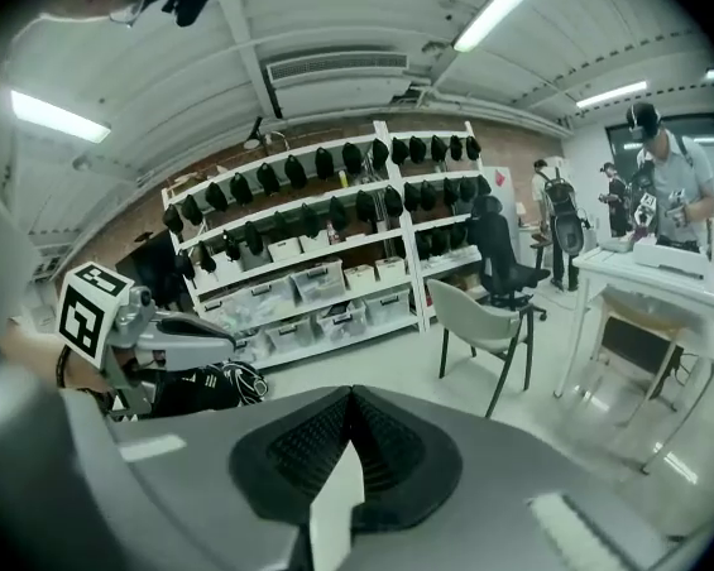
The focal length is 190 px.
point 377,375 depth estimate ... 1.41 metres
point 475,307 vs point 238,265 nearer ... point 475,307
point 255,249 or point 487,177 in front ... point 255,249
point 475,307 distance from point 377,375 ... 1.02 metres
